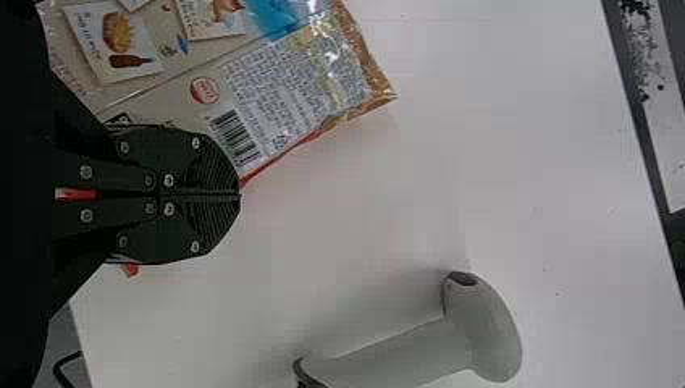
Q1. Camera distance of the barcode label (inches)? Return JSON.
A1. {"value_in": 8}

